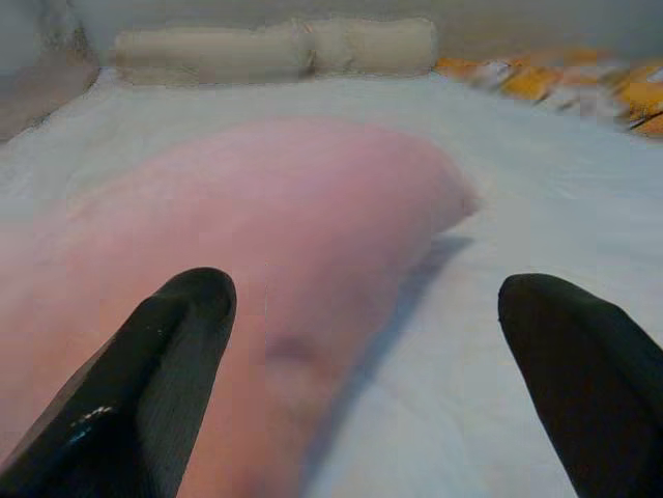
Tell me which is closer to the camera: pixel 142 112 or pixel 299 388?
pixel 299 388

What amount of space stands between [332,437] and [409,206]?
0.549 ft

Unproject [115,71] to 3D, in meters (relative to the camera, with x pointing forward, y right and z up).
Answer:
(1.143, -0.599, 0.487)

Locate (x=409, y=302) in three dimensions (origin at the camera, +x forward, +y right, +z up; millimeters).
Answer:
(382, 67, -47)

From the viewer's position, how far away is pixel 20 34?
0.900m

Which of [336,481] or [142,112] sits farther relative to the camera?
[142,112]

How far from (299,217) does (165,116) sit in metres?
0.731

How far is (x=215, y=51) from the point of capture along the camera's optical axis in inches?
39.83

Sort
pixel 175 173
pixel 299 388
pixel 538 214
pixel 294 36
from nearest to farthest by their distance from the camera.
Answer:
1. pixel 299 388
2. pixel 175 173
3. pixel 538 214
4. pixel 294 36

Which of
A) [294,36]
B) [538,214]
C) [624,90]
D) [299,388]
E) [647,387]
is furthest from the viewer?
[294,36]

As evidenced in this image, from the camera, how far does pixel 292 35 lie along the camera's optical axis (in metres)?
1.070

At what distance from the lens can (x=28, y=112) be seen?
848 millimetres

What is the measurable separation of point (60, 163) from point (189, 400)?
715 mm

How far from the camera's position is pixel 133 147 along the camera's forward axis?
0.710 metres

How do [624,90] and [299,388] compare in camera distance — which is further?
[624,90]

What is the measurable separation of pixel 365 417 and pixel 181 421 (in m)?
0.233

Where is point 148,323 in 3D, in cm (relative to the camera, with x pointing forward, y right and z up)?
(7.1, -3.2, -1.2)

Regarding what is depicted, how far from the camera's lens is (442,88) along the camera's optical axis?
3.416 feet

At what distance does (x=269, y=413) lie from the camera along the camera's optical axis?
0.191 metres

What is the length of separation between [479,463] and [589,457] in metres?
0.219

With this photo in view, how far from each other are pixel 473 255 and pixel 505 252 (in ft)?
0.116

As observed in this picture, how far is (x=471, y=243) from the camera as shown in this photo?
1.527ft

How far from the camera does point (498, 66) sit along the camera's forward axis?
1.096 meters
